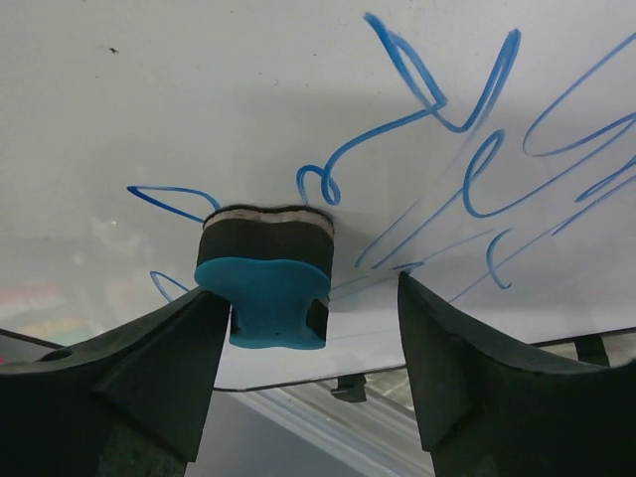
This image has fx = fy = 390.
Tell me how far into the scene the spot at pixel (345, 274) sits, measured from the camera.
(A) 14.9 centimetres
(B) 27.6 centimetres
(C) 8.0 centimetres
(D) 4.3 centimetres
A
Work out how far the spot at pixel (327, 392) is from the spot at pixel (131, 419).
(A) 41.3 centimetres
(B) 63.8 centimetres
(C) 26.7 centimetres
C
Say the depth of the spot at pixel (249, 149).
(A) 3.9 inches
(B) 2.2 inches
A
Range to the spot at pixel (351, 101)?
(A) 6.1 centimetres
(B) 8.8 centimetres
B
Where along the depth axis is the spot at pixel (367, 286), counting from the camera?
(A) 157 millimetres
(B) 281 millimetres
A
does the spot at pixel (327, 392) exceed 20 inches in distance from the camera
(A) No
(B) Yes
A
